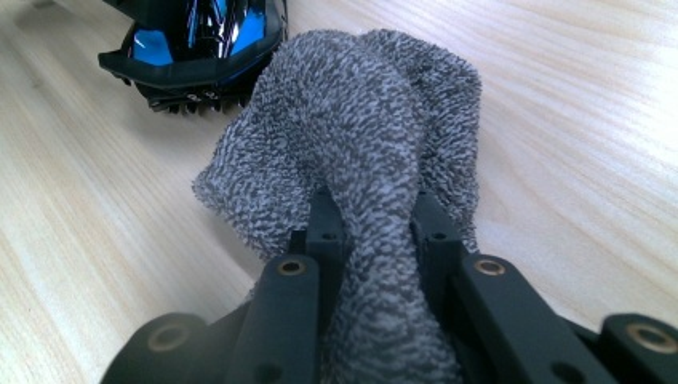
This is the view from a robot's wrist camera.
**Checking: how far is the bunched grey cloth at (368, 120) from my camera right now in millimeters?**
About 84 millimetres.

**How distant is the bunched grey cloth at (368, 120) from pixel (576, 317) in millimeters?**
About 90 millimetres.

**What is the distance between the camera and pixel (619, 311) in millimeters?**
About 107 millimetres.

